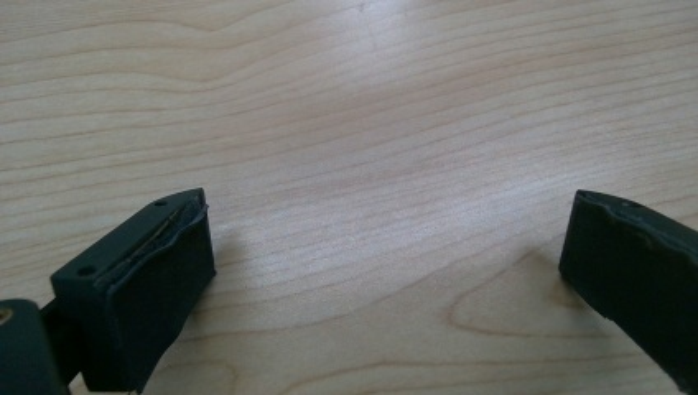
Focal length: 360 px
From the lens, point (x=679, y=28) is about 13 centimetres away.
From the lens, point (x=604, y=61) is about 13 centimetres away.
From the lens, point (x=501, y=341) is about 9 centimetres away.
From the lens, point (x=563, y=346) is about 9 centimetres away.
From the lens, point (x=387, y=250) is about 10 centimetres away.
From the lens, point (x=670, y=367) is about 6 centimetres away.
